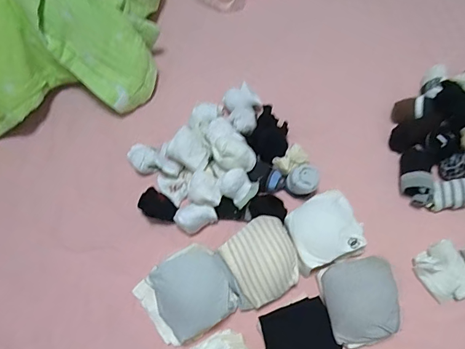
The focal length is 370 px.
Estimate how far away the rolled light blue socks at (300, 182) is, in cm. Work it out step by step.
Edge pixels: (285, 179), (319, 179)
Actual size: about 6.7 cm
Size in pixels = 319 - 285 = 34 px
Distance = focal length * actual size / size in pixels = 370 * 6.7 / 34 = 72.9 cm
